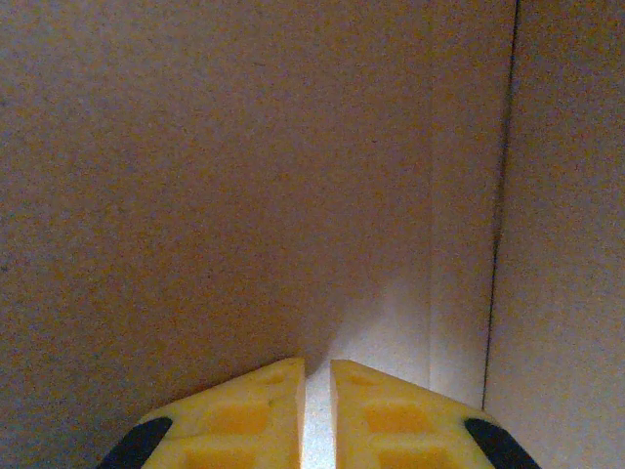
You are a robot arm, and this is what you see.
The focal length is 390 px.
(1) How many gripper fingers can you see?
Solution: Two fingers
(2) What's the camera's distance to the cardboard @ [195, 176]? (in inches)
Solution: Approx. 2.7 in
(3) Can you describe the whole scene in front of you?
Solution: Brown cardboard surfaces fill nearly the whole view, with a thin dark seam between them on the right. Two yellow gripper fingers with a narrow gap between their tips reach in from the bottom. The light is dim, with a shadow over much of the cardboard and a paler patch near the fingertips.
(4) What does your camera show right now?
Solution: It shows two yellow gripper fingers in front of plain brown cardboard, with a dark seam running down the right side.
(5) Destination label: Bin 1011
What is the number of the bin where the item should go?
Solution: Bin 1011
